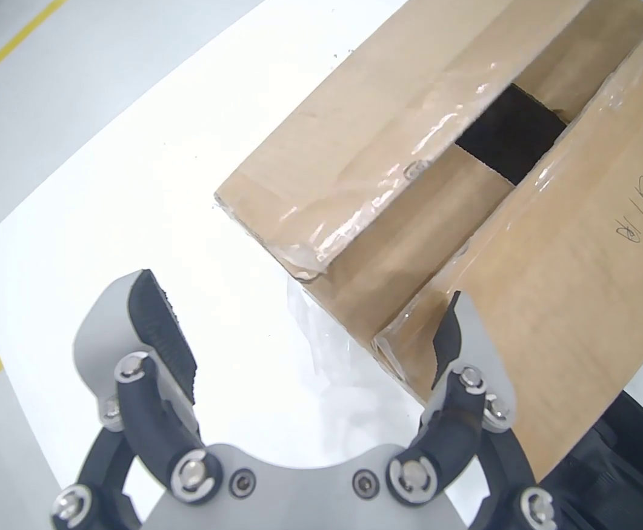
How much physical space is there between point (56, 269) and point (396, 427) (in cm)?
48.7

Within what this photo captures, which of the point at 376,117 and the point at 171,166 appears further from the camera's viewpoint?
the point at 171,166

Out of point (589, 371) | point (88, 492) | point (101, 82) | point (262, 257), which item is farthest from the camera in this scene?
point (101, 82)

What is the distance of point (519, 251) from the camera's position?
0.152 m

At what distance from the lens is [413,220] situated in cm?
17.1

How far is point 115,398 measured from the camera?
74mm

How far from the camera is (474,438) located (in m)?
0.069

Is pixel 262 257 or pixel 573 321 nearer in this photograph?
pixel 573 321

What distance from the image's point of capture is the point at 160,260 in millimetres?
360

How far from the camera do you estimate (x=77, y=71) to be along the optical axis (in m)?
1.303

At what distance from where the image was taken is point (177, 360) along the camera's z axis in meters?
0.096

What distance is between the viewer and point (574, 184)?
0.512 ft

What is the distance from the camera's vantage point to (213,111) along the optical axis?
39.4 centimetres

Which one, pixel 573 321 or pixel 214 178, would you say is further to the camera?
pixel 214 178

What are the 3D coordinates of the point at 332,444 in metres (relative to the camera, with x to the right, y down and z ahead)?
(0.012, 0.190, 0.295)

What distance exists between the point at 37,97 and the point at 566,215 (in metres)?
2.074

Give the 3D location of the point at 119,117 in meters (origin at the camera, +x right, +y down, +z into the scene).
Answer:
(-0.298, -0.218, 0.408)

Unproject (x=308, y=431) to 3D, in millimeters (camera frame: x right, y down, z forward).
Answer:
(-14, 179, 300)

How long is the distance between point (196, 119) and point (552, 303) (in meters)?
0.440

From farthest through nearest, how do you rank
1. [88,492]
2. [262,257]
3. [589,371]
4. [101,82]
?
[101,82], [262,257], [589,371], [88,492]

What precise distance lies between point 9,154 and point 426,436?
1993 millimetres

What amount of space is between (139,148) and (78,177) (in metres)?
0.105

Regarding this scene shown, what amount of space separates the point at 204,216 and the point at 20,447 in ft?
4.347
